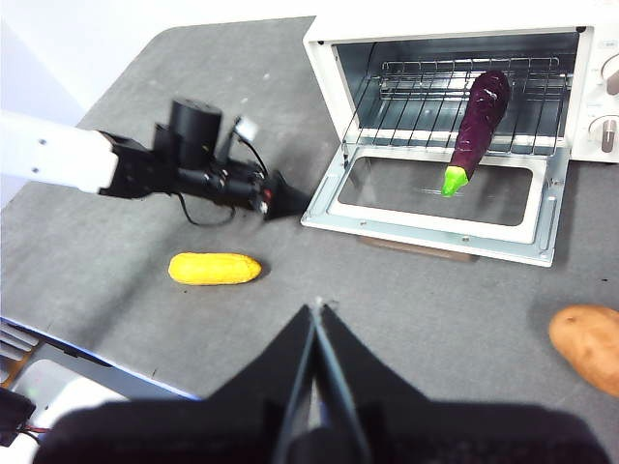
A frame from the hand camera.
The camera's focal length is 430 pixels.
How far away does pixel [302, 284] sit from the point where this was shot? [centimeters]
about 55.7 cm
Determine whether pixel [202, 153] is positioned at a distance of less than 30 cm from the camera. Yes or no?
no
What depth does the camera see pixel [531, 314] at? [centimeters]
about 45.0 cm
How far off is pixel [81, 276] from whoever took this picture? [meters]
about 0.690 m
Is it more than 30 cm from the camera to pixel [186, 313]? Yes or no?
yes
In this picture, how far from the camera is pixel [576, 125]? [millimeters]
about 468 mm
